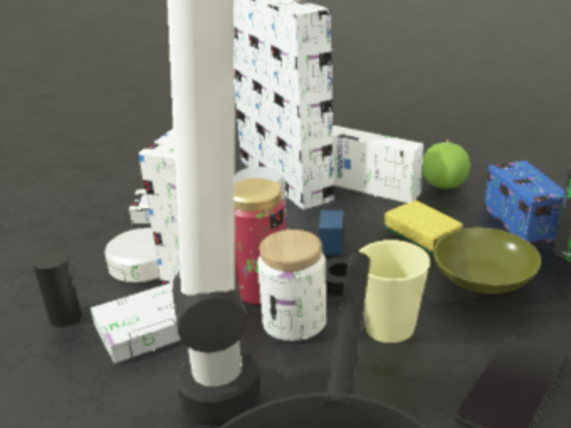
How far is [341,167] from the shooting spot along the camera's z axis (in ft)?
3.56

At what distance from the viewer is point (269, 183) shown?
79.5 cm

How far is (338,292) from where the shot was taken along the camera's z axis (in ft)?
2.74

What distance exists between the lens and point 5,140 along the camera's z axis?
1.32m

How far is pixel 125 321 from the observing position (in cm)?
77.8

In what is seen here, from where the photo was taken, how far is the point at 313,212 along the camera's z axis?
3.385ft

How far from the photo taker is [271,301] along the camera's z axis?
2.439 feet

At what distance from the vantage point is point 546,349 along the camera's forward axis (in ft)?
2.32
